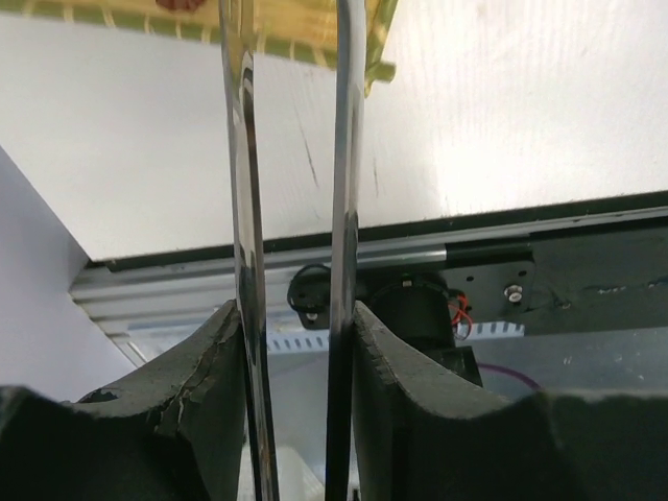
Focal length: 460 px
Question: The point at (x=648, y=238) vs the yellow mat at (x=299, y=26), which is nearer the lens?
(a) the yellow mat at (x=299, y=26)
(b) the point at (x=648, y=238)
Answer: a

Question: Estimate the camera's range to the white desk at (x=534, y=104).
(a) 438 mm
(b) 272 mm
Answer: b

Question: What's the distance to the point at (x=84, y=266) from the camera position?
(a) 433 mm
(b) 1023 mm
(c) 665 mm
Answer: a

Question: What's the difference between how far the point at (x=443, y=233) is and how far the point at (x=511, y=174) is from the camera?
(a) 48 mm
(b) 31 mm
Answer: a

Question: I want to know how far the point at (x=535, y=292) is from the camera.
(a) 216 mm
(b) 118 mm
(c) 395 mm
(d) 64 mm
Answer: c

